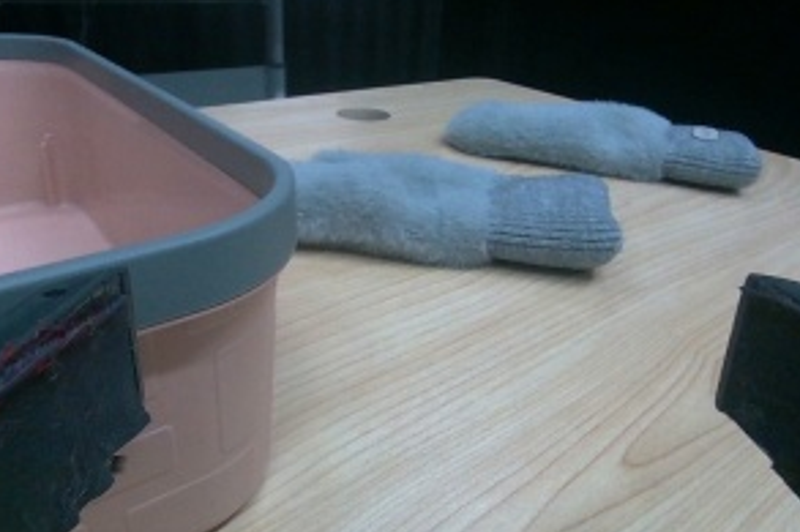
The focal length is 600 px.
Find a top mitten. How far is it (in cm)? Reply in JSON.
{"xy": [612, 140], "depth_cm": 42.2}
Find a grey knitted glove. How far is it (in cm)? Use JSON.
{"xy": [424, 211], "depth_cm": 30.0}
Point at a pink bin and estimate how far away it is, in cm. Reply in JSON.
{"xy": [66, 175], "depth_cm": 31.5}
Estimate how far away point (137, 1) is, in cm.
148.8
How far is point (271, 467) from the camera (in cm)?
17.7
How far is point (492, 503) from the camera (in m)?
0.169
